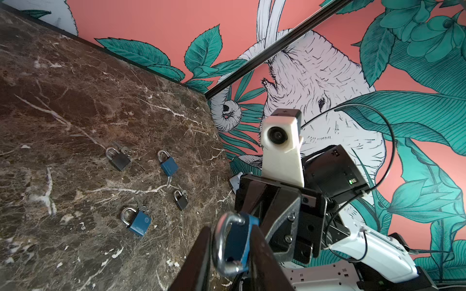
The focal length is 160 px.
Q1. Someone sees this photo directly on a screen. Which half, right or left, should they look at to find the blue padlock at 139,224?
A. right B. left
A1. B

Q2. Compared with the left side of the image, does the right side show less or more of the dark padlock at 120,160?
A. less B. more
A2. A

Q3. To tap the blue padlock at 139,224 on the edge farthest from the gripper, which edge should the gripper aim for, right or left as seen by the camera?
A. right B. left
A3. B

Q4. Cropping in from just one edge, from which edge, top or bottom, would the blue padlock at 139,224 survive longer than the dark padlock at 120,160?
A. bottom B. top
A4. B

